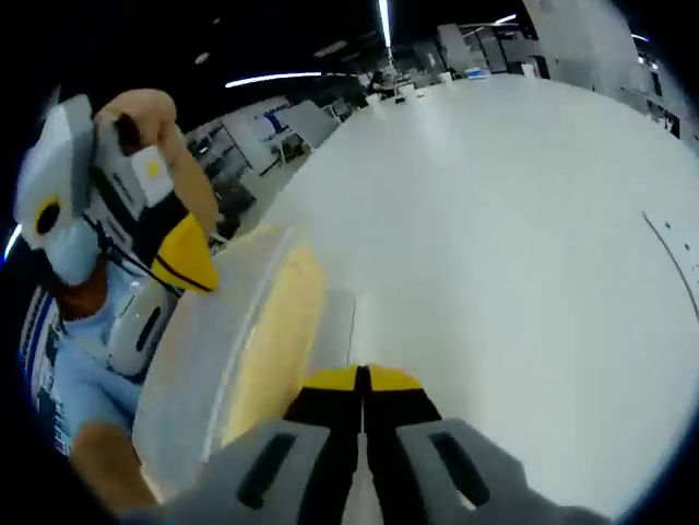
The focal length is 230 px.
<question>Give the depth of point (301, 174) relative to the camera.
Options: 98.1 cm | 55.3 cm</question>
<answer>55.3 cm</answer>
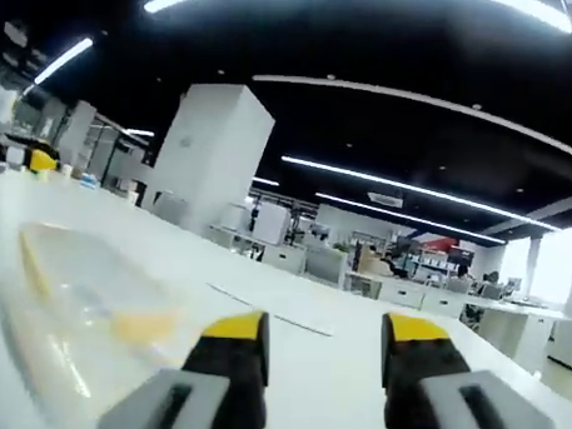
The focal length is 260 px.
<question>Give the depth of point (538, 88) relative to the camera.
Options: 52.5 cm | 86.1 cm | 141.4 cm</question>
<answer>141.4 cm</answer>
